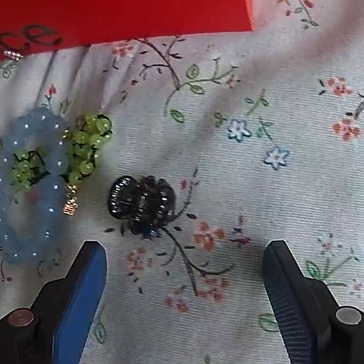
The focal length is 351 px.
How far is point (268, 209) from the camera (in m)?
0.129
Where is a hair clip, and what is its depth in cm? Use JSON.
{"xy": [141, 199], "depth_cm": 12.4}
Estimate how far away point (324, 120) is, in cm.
13.1
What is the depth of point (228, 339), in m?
0.113
